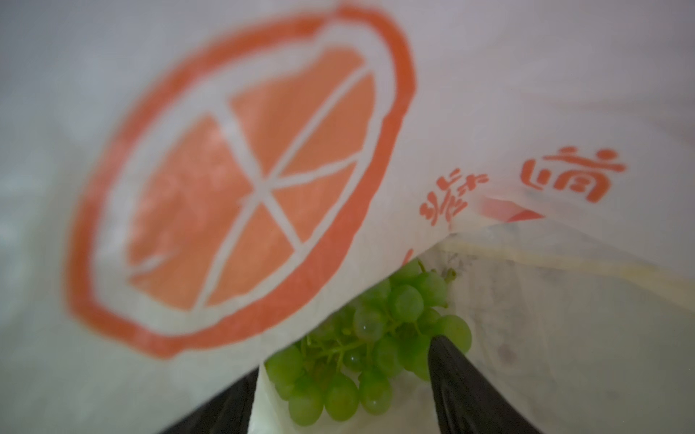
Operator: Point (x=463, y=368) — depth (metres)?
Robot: 0.075m.
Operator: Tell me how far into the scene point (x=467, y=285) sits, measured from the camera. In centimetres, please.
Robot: 16.3cm.
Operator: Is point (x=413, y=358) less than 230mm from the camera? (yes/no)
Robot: Yes.
